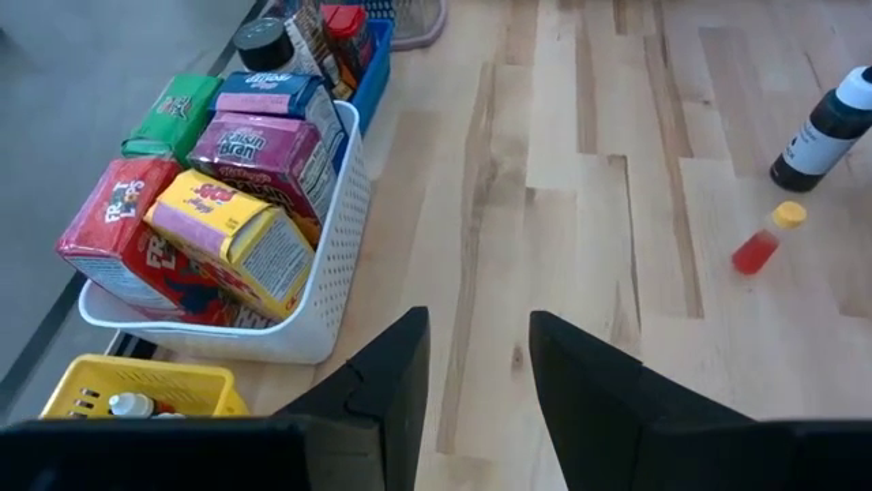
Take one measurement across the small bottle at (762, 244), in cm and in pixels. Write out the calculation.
Actual size ≈ 6.4 cm
Edge pixels: (738, 271), (799, 205)
Apparent size = √((799 − 738)² + (271 − 205)²) = 90 px
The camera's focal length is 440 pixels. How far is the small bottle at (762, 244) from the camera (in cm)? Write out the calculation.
Depth = focal length × actual size / apparent size = 440 × 6.4 / 90 = 31.3 cm
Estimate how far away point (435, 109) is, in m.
0.453
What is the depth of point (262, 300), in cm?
26.7
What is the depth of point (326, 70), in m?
0.408
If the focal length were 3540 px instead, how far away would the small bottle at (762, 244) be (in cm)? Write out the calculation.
Depth = focal length × actual size / apparent size = 3540 × 6.4 / 90 = 251.7 cm
